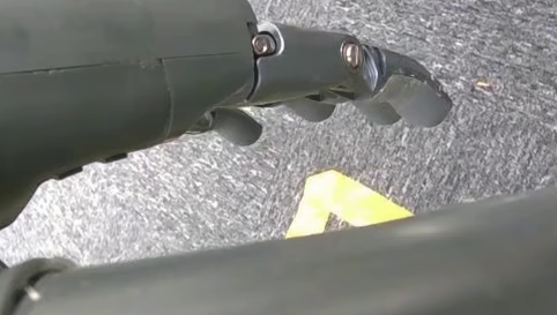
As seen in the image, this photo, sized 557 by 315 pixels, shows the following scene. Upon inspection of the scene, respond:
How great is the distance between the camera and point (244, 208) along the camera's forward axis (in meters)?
0.83

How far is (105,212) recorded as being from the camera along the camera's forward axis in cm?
105.9

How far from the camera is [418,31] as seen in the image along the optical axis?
634 millimetres

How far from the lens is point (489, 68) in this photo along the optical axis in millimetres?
581

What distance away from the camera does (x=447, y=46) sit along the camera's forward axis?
611 mm

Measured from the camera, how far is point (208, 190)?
2.879 feet

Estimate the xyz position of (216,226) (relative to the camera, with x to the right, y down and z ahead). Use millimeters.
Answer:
(-107, 122, 869)

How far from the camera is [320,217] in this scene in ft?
2.45

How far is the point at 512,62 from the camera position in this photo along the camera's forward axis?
0.57 m

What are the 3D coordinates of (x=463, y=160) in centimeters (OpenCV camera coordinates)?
(22.5, 0.5, 59.8)

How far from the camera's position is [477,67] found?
23.21 inches

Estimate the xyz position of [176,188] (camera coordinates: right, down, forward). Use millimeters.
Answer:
(-188, 59, 927)
